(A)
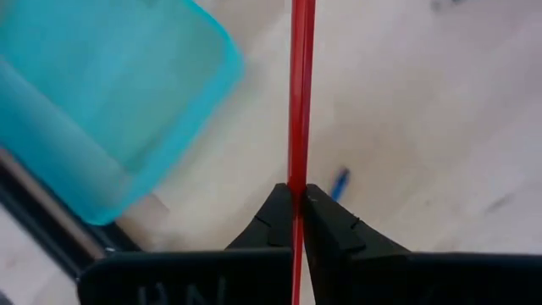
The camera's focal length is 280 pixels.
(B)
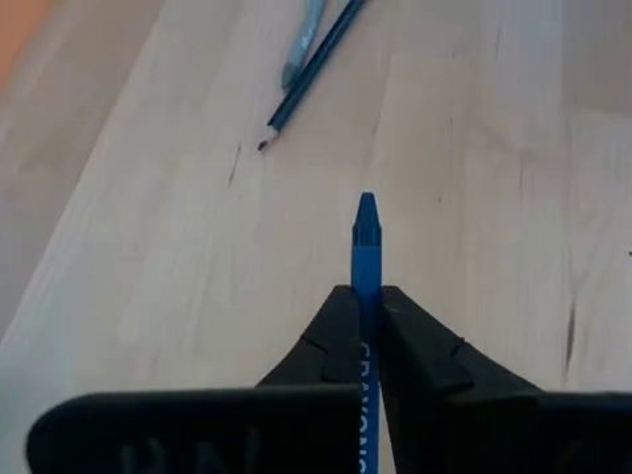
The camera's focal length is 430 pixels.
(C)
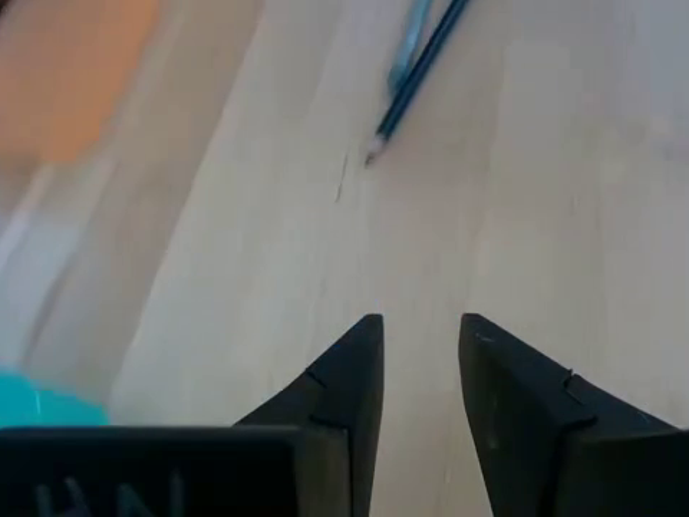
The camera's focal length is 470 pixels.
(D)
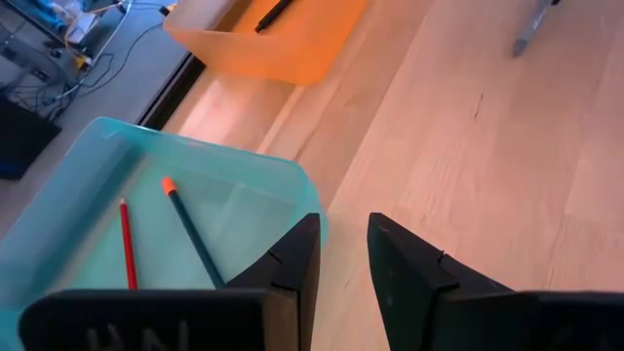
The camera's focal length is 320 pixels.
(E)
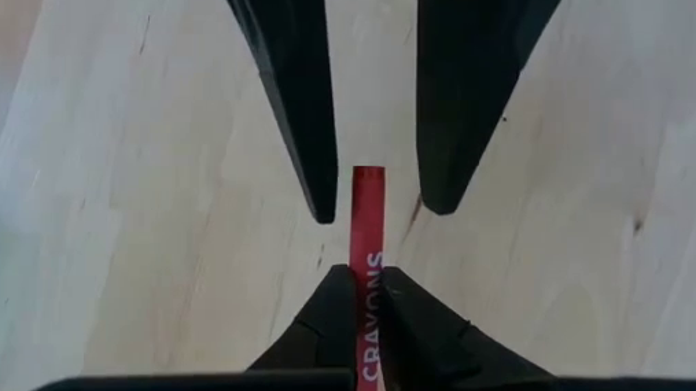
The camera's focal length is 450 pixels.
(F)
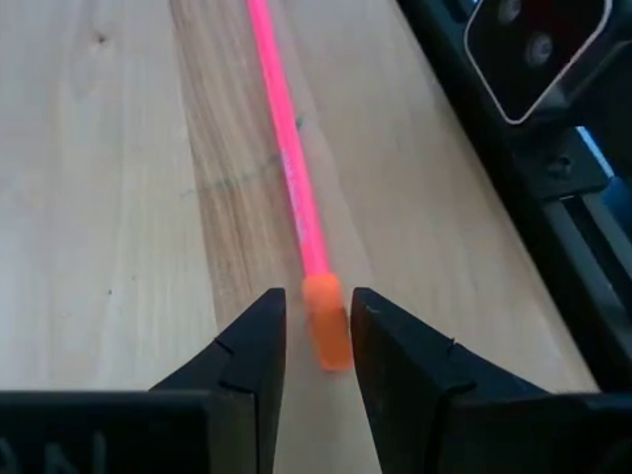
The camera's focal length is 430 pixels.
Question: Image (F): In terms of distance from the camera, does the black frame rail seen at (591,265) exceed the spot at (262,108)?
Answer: No

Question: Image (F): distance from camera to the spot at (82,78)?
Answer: 161 millimeters

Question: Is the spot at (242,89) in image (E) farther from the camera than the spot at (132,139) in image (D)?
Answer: No

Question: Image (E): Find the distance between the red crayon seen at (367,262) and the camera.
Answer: 98 millimeters

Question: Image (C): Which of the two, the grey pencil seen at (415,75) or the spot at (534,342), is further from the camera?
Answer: The grey pencil seen at (415,75)

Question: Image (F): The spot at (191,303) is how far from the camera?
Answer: 121 millimeters

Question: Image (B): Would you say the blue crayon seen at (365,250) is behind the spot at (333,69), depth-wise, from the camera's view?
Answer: No

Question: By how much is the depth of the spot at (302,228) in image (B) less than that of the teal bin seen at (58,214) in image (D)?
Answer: 99 millimeters

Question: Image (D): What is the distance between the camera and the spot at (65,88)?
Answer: 2649 millimeters

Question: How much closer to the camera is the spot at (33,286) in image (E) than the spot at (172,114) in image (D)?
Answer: 147 millimeters

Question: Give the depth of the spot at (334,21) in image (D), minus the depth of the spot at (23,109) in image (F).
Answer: 145 millimeters

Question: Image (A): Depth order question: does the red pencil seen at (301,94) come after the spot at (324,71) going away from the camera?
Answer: No

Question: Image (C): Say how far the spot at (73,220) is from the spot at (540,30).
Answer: 256 millimeters

